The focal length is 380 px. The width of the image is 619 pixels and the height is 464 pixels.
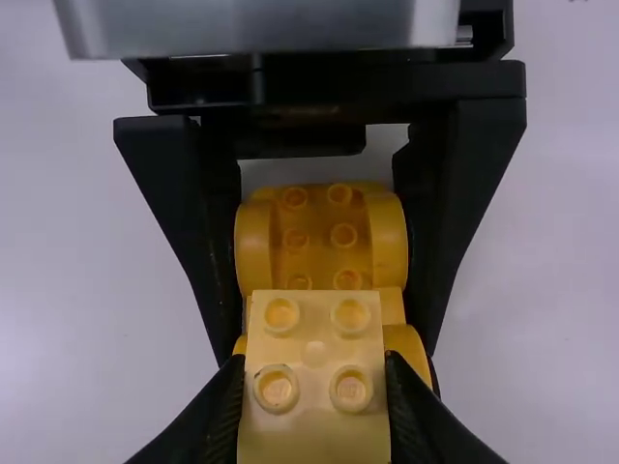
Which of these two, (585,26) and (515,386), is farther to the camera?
(585,26)

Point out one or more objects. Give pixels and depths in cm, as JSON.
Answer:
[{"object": "pale yellow block", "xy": [314, 425], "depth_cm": 8.0}]

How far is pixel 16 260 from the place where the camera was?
15.8 centimetres

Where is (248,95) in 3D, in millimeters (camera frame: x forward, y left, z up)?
(95, 16, 36)

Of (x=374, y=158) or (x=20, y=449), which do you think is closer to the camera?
(x=20, y=449)

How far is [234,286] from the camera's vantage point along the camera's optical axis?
11.7cm

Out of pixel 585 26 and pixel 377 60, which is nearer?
pixel 377 60

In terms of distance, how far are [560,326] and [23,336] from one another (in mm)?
200

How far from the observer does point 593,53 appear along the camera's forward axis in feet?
0.633

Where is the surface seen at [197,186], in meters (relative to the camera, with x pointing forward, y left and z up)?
(0.098, 0.029, 0.013)

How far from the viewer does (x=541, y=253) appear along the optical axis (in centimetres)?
14.8

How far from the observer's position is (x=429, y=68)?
92mm

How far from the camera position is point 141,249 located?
6.17 inches

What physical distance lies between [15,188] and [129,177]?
53mm

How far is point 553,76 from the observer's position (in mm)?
188

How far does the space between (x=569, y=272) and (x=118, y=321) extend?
0.174 metres

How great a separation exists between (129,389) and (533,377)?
0.141m

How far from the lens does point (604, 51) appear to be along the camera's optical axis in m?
0.193
